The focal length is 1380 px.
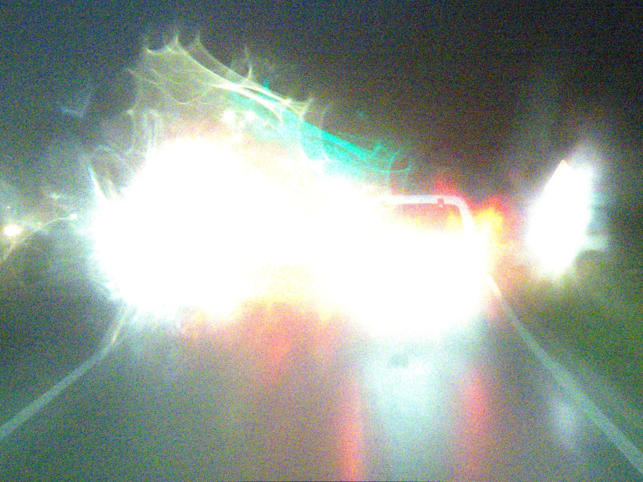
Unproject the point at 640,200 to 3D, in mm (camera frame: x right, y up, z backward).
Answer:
(7492, 946, -32359)

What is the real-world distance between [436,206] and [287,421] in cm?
308

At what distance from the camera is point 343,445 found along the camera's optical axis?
633 inches

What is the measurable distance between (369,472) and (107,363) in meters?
3.50

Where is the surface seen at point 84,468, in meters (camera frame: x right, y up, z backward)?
(-1.45, -1.38, -8.42)

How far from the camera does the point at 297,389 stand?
637 inches

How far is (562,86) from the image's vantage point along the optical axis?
32529mm

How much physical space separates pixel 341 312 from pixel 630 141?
702 inches

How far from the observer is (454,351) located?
16282 millimetres

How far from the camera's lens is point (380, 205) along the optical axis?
16.4m

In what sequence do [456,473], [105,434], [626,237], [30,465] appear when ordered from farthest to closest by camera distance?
1. [626,237]
2. [456,473]
3. [105,434]
4. [30,465]

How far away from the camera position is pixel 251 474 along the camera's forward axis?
27.2 feet

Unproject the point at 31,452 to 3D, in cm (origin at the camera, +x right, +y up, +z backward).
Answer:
(-191, -139, -909)

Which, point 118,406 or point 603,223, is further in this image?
point 603,223

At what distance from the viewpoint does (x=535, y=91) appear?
32671mm

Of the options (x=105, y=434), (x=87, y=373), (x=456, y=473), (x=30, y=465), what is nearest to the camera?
(x=30, y=465)

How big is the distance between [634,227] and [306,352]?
58.7 ft

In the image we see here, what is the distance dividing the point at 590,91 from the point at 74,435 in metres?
24.7

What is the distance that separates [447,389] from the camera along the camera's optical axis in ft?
53.2

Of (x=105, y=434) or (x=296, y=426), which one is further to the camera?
(x=296, y=426)

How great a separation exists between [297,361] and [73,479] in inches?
303

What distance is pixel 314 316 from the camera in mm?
16301
